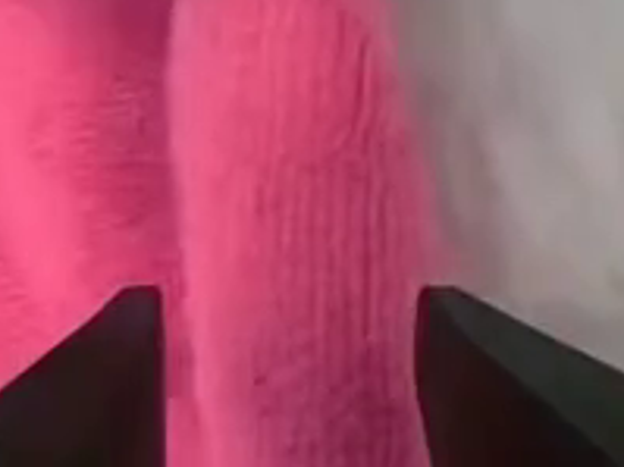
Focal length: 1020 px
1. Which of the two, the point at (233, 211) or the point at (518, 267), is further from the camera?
The point at (518, 267).
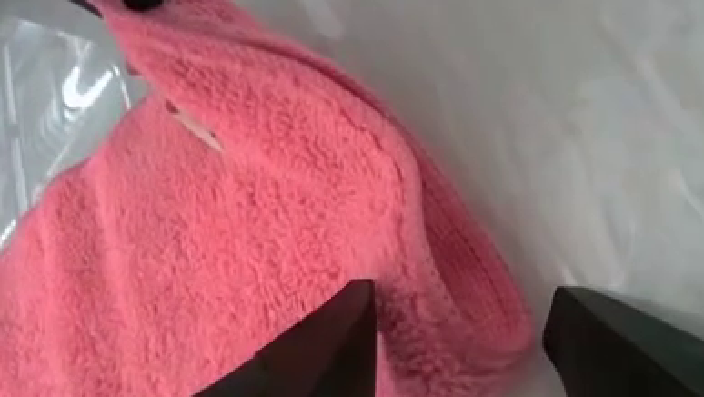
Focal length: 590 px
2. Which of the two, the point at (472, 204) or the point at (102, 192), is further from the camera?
The point at (102, 192).
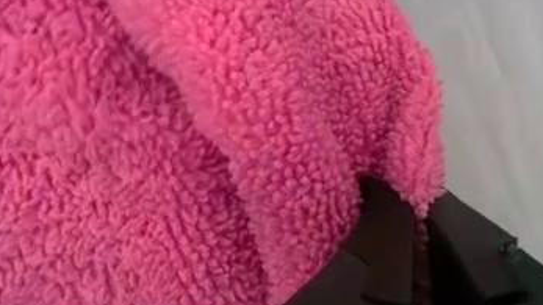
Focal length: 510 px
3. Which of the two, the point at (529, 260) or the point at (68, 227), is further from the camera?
The point at (68, 227).
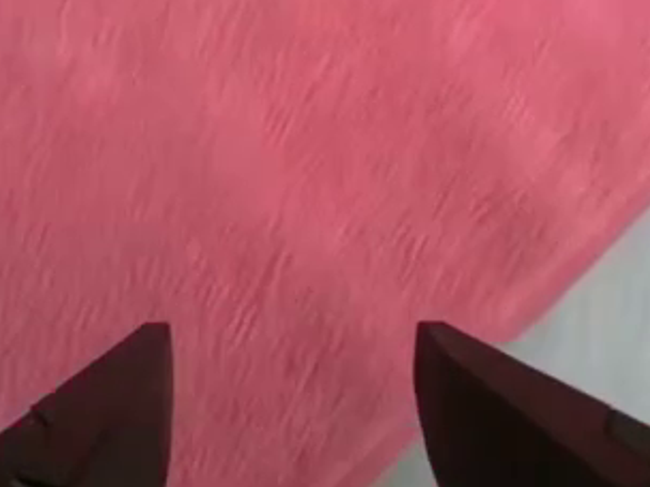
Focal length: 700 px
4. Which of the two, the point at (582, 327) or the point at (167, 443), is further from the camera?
The point at (582, 327).
